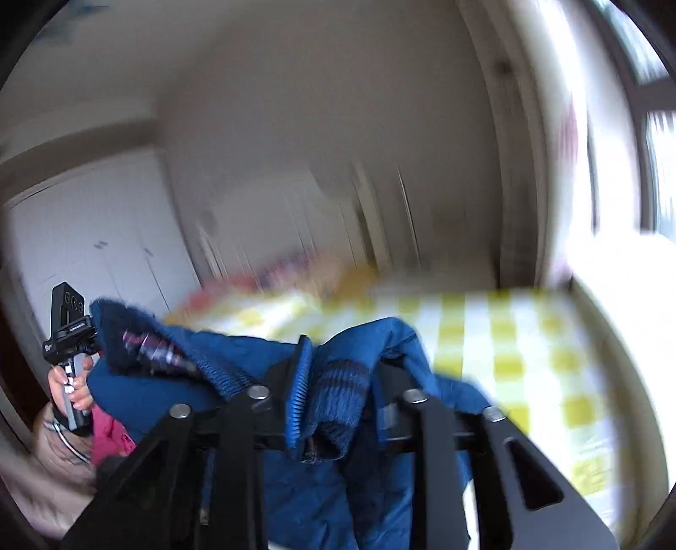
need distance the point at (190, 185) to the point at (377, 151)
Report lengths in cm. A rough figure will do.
The straight-line distance between the point at (190, 185) and the point at (377, 151) is 163 centimetres.
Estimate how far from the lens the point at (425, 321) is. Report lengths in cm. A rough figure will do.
In camera coordinates, the point at (425, 321) has a depth of 55 centimetres.
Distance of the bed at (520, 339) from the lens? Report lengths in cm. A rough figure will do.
The range from the camera to the bed at (520, 339) is 40 centimetres.
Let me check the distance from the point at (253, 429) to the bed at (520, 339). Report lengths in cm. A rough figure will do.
Taking depth into account, the point at (253, 429) and the bed at (520, 339) are 50 centimetres apart.
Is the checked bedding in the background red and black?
No
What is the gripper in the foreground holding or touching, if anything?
A blue garment
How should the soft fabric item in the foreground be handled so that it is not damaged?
Grip it gently and avoid pulling or snagging it.
